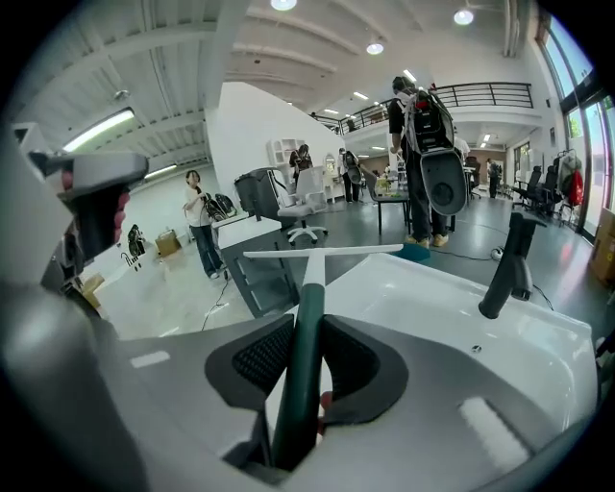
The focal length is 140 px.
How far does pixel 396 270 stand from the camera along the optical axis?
0.32m

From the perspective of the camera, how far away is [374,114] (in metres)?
4.29

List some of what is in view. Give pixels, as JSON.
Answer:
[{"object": "squeegee", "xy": [310, 278]}]

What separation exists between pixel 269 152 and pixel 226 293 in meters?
3.02

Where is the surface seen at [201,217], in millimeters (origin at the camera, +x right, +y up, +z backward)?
(-1504, 340, -1710)

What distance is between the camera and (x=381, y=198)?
141.0 centimetres

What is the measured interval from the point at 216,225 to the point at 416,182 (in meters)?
2.06

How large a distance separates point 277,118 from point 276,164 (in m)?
1.24

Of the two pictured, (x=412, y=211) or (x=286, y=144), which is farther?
(x=286, y=144)

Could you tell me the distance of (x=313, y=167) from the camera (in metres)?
1.69

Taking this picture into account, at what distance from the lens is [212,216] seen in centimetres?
162.9

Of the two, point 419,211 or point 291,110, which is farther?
point 291,110

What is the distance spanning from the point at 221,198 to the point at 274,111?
2.85m

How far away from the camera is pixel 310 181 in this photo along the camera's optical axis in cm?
168.7

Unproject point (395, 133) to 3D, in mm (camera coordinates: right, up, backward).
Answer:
(715, 916, -935)

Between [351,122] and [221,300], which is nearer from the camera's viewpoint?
[221,300]

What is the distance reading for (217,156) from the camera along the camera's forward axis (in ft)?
6.38

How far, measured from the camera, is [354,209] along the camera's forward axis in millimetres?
2977
